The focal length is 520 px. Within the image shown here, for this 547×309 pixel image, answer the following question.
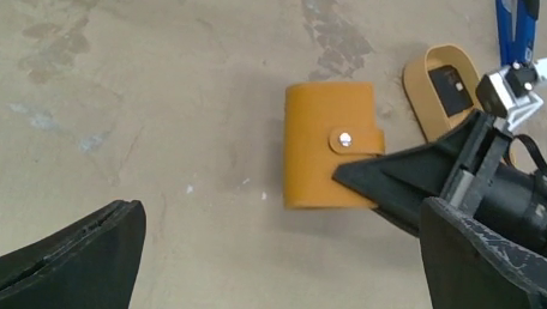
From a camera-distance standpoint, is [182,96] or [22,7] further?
[182,96]

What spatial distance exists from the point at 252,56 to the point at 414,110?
8.57 inches

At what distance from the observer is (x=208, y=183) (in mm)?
447

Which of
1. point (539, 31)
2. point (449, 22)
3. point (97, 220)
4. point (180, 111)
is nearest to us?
point (97, 220)

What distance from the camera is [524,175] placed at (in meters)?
0.373

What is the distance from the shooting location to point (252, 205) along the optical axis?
1.521 ft

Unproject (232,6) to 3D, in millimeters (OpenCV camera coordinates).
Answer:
(-41, -149, 514)

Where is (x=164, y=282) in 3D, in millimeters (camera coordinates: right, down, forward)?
(-82, 97, 406)

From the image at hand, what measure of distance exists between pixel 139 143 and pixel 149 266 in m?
0.098

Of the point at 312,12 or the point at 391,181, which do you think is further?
the point at 312,12

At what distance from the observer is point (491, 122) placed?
1.231 feet

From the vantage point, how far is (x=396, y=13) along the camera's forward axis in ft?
2.134

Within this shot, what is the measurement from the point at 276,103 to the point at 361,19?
184mm

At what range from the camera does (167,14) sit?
47.2 centimetres

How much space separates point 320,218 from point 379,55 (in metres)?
0.228

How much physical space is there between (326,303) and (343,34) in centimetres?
29.9

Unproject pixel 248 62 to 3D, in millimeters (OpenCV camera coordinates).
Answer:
(-23, -90, 505)

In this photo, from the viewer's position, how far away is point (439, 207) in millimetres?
133

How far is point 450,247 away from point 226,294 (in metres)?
0.333

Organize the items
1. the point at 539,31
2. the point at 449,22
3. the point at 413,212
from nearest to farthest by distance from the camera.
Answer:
the point at 413,212
the point at 449,22
the point at 539,31

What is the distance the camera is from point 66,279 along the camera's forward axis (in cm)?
10.2

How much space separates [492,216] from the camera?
0.364m

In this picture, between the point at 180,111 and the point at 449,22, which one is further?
the point at 449,22
